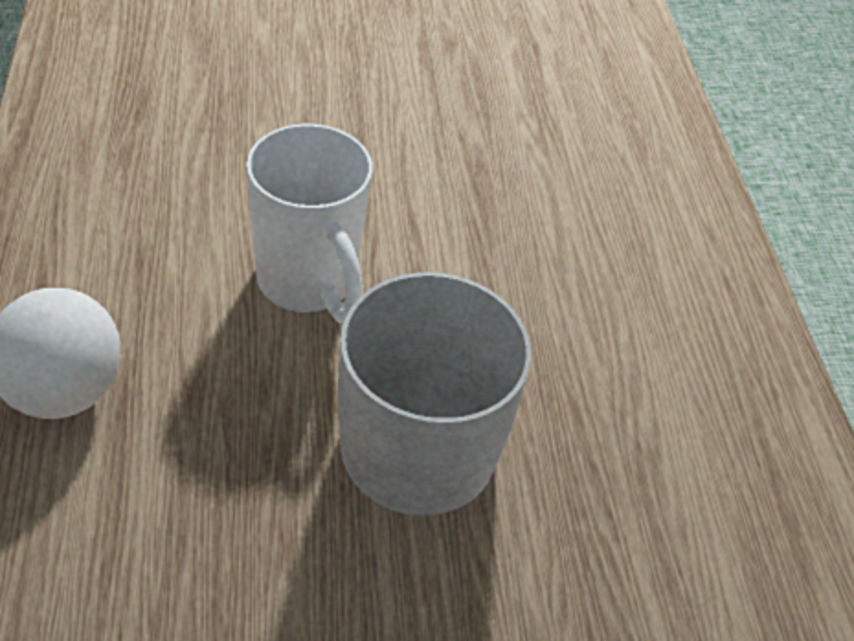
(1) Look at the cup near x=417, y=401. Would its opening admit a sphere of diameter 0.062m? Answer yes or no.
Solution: Yes.
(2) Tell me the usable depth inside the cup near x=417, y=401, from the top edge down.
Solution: 0.089m.
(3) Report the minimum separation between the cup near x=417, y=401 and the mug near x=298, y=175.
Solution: 0.019m.
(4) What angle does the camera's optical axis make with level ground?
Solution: 49 deg.
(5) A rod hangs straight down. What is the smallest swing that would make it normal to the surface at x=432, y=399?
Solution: 0 deg.
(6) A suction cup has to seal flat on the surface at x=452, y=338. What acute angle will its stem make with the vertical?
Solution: 88 deg.
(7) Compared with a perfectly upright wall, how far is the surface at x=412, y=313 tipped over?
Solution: 1 deg.
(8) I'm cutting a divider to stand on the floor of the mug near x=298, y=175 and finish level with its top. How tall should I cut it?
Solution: 0.090m.
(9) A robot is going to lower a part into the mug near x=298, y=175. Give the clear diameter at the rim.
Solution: 0.069m.
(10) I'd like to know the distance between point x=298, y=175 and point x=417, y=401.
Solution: 0.159m.
